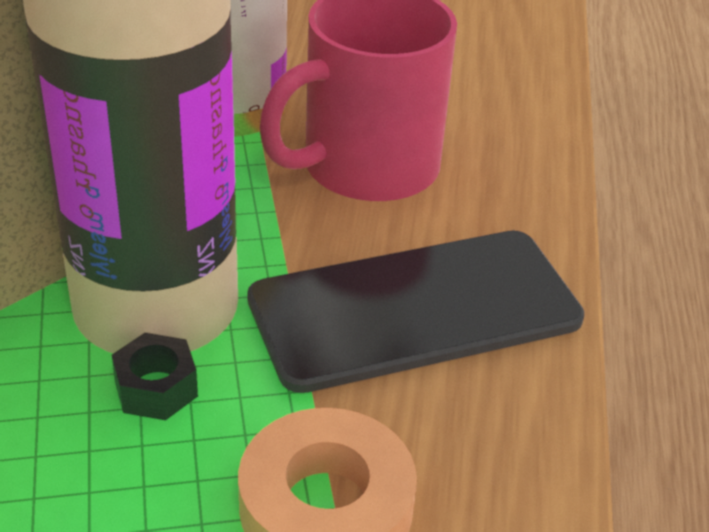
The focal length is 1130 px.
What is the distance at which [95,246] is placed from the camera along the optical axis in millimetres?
458

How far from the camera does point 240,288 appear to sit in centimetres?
53.3

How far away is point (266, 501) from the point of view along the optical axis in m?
0.417

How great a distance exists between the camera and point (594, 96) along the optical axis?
205.1cm

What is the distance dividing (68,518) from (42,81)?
0.542 ft

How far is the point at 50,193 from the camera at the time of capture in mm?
501

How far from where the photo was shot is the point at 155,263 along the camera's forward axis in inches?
18.12

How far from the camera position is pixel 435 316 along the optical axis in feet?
1.681

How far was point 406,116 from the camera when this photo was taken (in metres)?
0.558

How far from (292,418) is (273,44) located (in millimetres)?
239

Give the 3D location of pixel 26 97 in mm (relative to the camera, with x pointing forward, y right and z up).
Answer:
(465, -135, 70)

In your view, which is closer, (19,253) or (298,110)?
(19,253)

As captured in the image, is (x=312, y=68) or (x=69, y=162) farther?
(x=312, y=68)

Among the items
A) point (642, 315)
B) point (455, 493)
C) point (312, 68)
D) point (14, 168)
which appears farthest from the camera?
point (642, 315)

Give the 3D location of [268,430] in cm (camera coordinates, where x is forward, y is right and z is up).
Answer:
(44.3, -3.4, -6.4)

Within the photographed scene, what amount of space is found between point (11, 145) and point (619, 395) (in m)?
1.151

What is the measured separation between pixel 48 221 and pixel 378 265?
15.4 cm
